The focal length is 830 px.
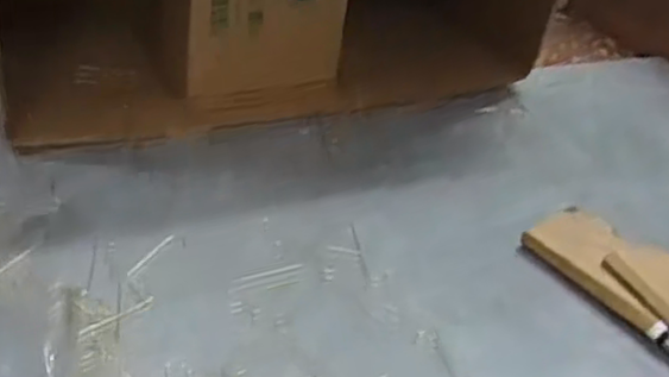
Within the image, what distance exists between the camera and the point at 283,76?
0.768 meters

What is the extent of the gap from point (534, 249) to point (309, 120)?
0.720ft

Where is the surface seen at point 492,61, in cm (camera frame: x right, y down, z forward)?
(15.7, -13.0, 89.9)

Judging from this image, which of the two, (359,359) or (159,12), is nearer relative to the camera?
(359,359)

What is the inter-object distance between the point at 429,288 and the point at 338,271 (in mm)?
64

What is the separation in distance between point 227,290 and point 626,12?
2.239 ft

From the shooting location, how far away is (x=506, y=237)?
0.646 meters

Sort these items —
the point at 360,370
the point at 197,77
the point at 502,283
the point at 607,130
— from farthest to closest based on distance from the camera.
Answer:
the point at 607,130 > the point at 197,77 > the point at 502,283 > the point at 360,370

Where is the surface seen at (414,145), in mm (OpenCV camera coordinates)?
(66, -37, 743)

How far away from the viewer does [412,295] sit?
22.79 inches

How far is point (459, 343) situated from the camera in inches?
21.62

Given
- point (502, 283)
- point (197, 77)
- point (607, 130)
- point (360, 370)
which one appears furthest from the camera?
point (607, 130)

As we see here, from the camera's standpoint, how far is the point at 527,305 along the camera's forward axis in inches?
23.26

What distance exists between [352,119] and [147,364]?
1.151ft

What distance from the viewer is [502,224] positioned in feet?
2.166

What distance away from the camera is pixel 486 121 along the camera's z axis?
80.6 cm

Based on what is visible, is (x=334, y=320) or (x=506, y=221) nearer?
(x=334, y=320)

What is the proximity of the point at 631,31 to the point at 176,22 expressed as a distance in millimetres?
564

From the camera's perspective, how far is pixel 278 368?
0.493 metres

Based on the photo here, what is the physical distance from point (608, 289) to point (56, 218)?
0.378 meters

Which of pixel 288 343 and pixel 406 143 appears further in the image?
pixel 406 143

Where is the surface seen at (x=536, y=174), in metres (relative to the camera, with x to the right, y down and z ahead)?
(0.165, -0.012, 0.742)

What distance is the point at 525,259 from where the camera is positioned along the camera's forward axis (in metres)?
0.626
